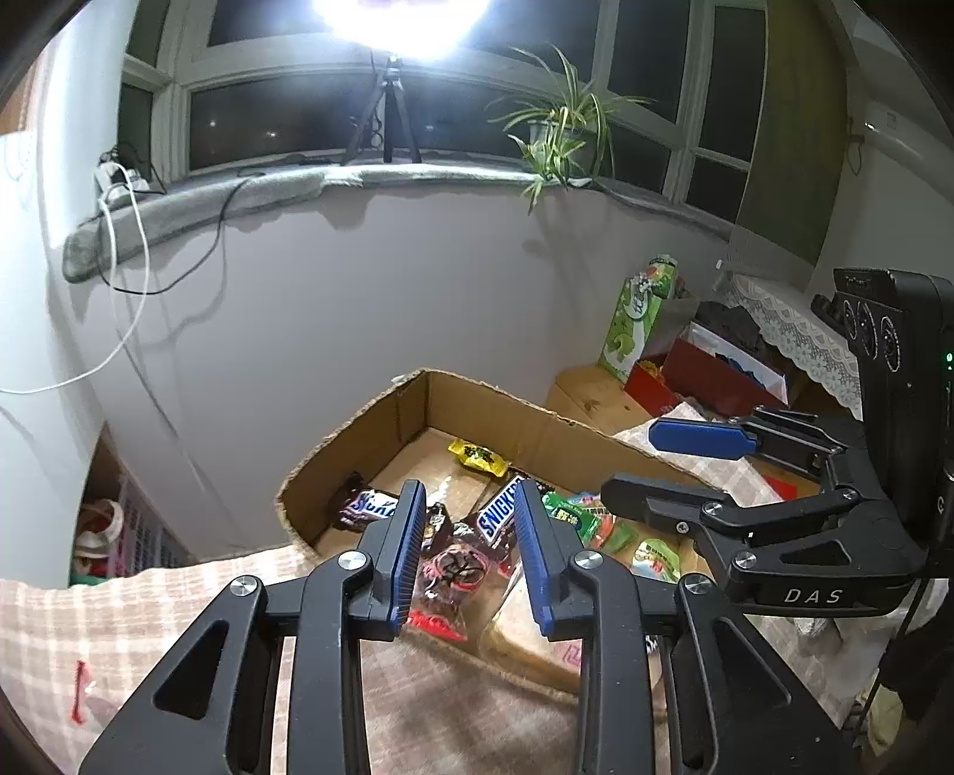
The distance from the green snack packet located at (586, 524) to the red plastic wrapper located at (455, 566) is 0.097 metres.
